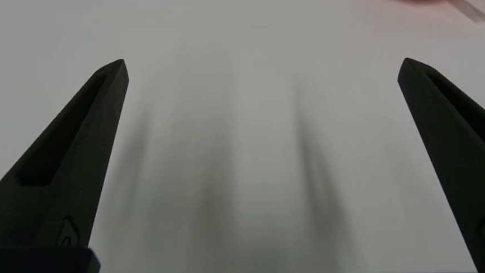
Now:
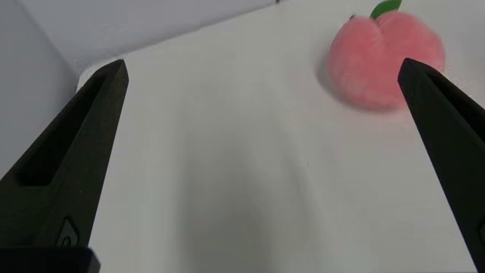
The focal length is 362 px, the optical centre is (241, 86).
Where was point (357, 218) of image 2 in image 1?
[356, 74]
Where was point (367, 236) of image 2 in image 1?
[365, 90]
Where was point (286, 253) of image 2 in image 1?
[261, 83]
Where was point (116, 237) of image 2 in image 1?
[62, 30]
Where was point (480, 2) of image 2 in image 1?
out of view
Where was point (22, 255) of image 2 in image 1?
on the gripper
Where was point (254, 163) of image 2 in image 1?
[249, 9]
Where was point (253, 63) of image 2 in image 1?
out of view
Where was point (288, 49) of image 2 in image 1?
out of view
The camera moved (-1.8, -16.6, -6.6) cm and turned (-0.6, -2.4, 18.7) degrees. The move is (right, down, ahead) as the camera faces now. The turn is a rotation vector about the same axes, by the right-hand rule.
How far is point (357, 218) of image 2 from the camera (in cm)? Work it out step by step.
Same point in image 1: (356, 74)
Lens distortion: small
Corrected for the turn = (356, 74) rotated by (0.6, 2.4, -18.7) degrees = (362, 31)
Disparity in y = 31 - 218 = -187 px
Pixels from centre = 31 - 86 = -55 px
Depth = (focal length * move down - pixels from centre * move ahead) / disparity = (362 * (-16.6) - (-55) * (-6.6)) / (-187) = (-6009.2 - 363) / (-187) = -6372.2 / (-187) = 34.1 cm
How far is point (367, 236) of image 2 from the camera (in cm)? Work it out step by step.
Same point in image 1: (365, 90)
Lens distortion: small
Corrected for the turn = (365, 90) rotated by (0.6, 2.4, -18.7) degrees = (376, 43)
Disparity in y = 43 - 236 = -193 px
Pixels from centre = 43 - 86 = -43 px
Depth = (focal length * move down - pixels from centre * move ahead) / disparity = (362 * (-16.6) - (-43) * (-6.6)) / (-193) = (-6009.2 - 283.8) / (-193) = -6293 / (-193) = 32.6 cm
